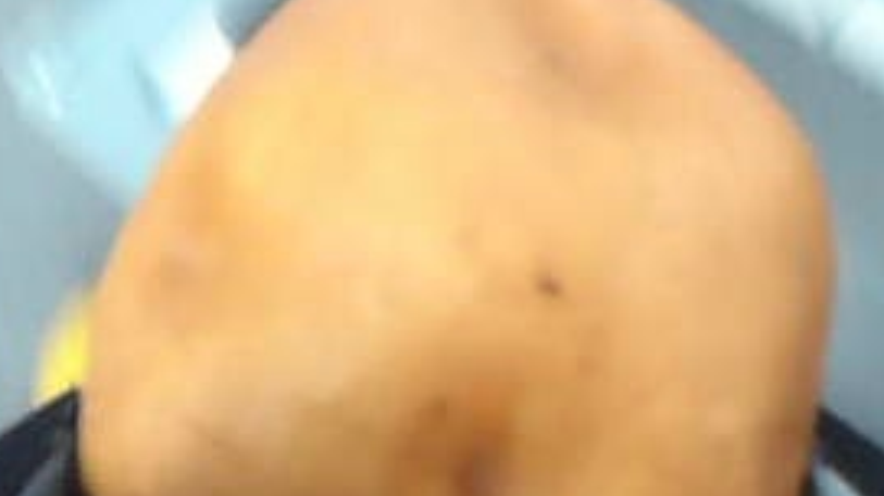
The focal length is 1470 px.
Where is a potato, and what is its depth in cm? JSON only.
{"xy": [461, 301], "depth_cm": 9.2}
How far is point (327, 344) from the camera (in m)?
0.092
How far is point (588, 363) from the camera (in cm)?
9.3
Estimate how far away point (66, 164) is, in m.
0.406
